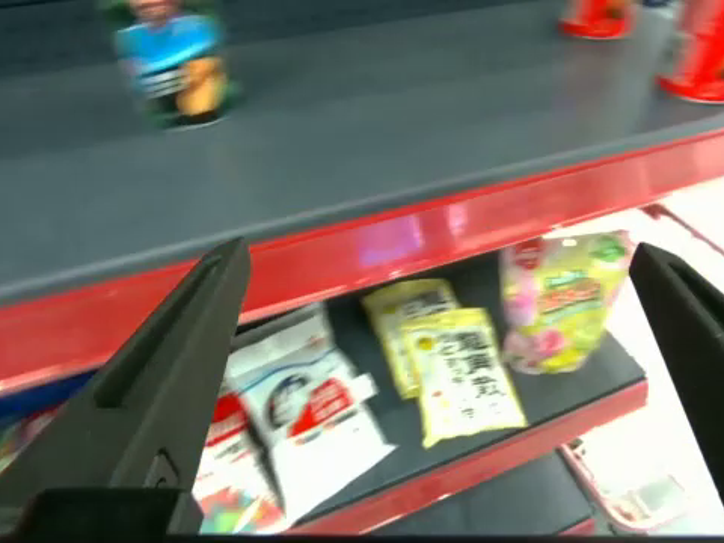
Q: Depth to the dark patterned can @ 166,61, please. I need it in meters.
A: 0.34 m
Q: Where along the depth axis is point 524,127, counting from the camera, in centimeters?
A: 34 cm
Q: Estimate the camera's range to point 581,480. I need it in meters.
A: 0.94 m
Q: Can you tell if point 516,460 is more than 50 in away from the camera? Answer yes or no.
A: No
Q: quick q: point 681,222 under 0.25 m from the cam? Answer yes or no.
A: No
